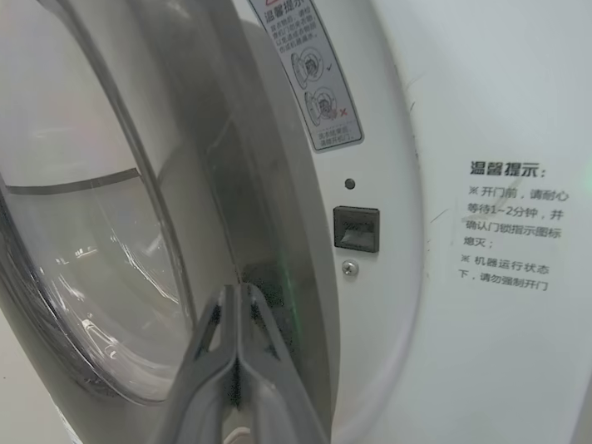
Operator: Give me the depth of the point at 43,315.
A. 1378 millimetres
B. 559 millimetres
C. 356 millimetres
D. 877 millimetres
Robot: C
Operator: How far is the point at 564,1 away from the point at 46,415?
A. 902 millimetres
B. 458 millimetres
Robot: A
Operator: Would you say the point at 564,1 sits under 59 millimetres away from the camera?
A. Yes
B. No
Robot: B
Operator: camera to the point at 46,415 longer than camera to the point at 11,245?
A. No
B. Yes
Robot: B
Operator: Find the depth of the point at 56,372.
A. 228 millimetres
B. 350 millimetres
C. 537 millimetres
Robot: B
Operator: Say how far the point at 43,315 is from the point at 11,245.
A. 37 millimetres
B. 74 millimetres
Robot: B
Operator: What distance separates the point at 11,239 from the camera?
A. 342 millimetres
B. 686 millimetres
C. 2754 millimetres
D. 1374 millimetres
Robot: A
